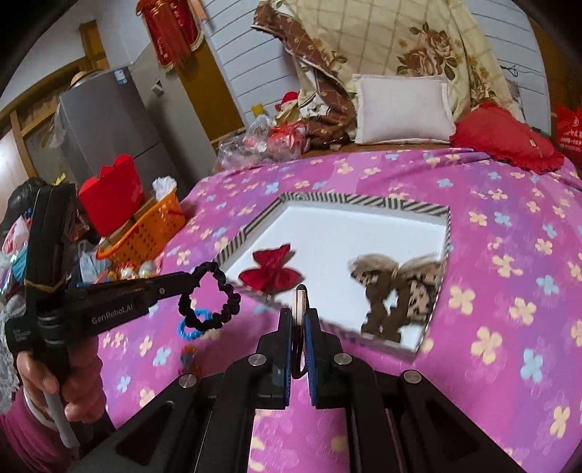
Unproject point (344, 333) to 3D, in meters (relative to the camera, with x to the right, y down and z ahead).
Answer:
(0.051, 0.074, 0.210)

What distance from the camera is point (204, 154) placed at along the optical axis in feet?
4.781

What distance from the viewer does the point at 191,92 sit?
1079 millimetres

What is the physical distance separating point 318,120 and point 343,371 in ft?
3.150

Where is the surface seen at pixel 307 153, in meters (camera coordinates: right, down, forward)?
(0.060, -0.443, 0.874)

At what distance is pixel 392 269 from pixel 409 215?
0.449 ft

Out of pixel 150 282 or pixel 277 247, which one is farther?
pixel 277 247

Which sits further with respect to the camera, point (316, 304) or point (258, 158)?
point (258, 158)

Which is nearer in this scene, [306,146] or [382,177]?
[382,177]

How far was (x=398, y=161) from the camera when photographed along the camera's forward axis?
47.9 cm

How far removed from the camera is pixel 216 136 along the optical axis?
1301 mm

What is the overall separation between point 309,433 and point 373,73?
116.7 cm

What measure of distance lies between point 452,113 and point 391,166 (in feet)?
1.799

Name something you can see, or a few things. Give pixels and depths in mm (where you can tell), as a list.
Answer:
- black scrunchie (210, 297): 358 mm
- bed (491, 225)

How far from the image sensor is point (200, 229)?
22.86 inches

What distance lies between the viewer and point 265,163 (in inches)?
32.83

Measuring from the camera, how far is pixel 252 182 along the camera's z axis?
71.3 centimetres

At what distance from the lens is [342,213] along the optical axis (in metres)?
0.396
